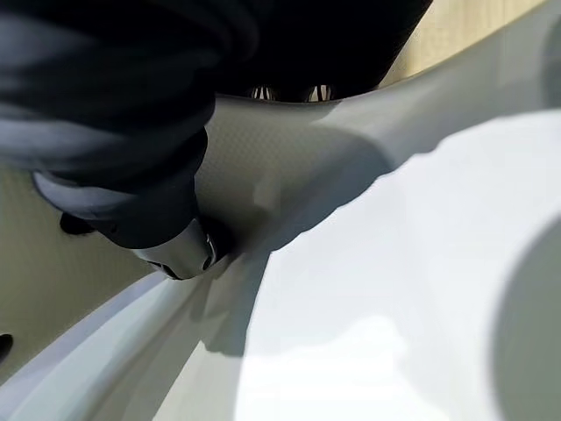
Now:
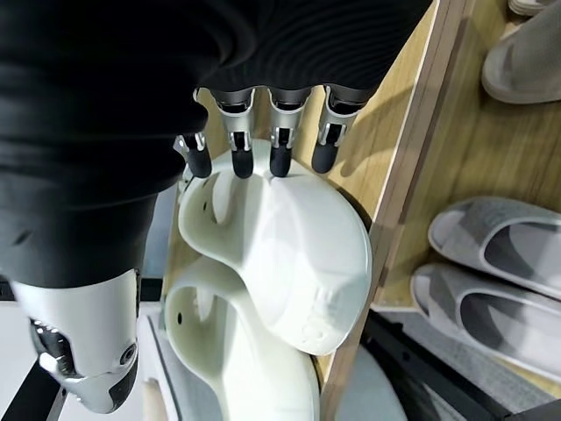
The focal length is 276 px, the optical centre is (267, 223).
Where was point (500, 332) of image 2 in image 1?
out of view
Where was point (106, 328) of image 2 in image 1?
moved
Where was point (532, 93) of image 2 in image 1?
out of view
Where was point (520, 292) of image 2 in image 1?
out of view
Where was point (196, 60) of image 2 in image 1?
on the gripper
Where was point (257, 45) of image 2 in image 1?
on the gripper
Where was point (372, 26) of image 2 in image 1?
on the gripper
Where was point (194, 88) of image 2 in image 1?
on the gripper
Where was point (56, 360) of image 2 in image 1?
moved
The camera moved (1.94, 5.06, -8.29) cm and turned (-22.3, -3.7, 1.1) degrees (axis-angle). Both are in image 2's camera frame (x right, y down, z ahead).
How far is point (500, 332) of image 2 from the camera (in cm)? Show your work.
In image 1: out of view, so can't triangulate
Depth ≈ 31.0 cm
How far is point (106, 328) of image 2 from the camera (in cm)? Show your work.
In image 1: it moved, so can't triangulate
Depth ≈ 7.1 cm
